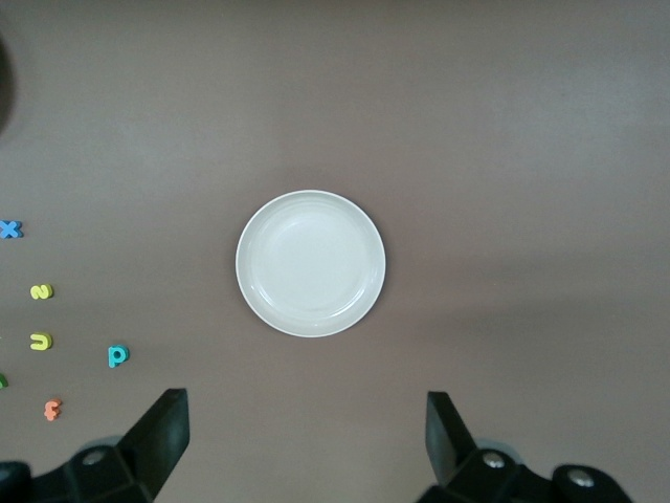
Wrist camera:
Q1. Euclidean distance, fingertips → the beige plate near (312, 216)? In centimetres, please.
A1. 39.7 cm from the fingertips.

